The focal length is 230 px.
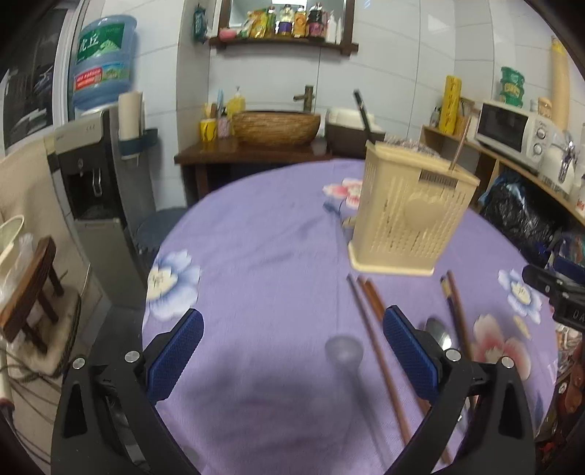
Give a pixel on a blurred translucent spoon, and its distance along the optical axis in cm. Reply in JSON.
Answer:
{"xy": [346, 353], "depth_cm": 19.4}

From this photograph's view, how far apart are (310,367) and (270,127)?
78.9 cm

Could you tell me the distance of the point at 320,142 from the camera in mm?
957

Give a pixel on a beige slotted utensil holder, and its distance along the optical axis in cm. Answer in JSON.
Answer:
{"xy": [410, 208], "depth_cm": 22.7}

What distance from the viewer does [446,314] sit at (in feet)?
0.760

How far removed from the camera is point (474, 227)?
426mm

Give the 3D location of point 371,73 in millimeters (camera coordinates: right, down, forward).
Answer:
(436, -963, 925)

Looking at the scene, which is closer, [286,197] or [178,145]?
[286,197]

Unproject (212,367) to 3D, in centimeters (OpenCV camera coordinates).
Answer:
(-7.2, 10.9, 17.2)

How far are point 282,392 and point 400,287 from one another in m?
0.199

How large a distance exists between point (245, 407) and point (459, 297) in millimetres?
301

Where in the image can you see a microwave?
(508, 132)

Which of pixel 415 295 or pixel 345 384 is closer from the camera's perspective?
pixel 345 384

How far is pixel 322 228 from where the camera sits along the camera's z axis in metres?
0.361

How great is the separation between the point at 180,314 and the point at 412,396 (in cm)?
24.8

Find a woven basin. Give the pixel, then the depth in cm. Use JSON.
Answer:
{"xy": [276, 126], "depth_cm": 73.9}

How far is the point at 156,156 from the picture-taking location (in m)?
0.785

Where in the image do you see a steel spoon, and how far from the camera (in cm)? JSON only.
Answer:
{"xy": [441, 334], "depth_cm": 18.9}

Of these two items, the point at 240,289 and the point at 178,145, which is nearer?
the point at 240,289

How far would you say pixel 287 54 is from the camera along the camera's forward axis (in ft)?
2.831

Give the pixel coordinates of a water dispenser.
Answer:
[95, 161]

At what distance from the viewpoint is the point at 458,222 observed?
23.1cm

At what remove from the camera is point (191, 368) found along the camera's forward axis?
0.545 ft
